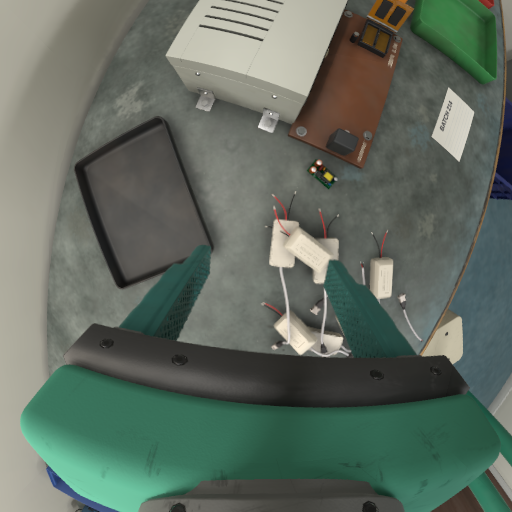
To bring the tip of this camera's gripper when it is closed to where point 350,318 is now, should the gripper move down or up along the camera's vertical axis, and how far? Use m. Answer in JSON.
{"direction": "down", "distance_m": 0.027}

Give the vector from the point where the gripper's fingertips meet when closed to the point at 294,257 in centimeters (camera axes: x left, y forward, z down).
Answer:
(-4.5, 16.5, -0.6)

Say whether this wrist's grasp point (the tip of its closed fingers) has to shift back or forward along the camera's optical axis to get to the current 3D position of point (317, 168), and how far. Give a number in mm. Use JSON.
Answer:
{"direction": "forward", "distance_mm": 158}

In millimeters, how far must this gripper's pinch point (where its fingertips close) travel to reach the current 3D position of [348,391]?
149

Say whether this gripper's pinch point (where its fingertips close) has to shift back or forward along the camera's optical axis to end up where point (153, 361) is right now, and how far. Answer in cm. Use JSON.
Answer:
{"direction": "back", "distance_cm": 14.2}

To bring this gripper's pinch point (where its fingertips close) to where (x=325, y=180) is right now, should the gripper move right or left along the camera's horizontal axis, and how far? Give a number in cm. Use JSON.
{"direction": "right", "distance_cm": 8.9}

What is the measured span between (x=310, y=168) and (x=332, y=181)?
41 millimetres

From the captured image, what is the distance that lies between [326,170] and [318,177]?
0.017 m

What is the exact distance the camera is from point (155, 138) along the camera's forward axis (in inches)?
13.94

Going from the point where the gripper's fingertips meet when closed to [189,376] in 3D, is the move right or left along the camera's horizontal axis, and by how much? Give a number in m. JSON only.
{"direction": "left", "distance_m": 0.028}

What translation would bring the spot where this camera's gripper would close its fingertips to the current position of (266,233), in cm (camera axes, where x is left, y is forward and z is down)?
(-0.5, 18.0, -4.2)

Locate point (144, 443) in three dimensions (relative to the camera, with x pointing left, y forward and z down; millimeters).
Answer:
(23, 41, 38)

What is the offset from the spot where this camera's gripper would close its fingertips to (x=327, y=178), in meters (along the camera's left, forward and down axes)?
(-0.091, 0.147, -0.118)

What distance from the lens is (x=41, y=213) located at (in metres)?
0.352

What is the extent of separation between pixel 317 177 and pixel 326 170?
1.8 cm

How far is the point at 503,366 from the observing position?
1.363 metres

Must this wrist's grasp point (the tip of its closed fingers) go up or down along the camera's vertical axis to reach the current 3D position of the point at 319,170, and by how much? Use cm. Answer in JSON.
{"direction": "up", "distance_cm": 13.2}

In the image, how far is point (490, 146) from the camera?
1.143 feet

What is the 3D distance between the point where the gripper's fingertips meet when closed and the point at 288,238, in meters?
0.155

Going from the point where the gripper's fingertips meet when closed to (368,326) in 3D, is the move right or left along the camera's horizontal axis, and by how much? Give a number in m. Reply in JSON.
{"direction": "right", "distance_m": 0.044}
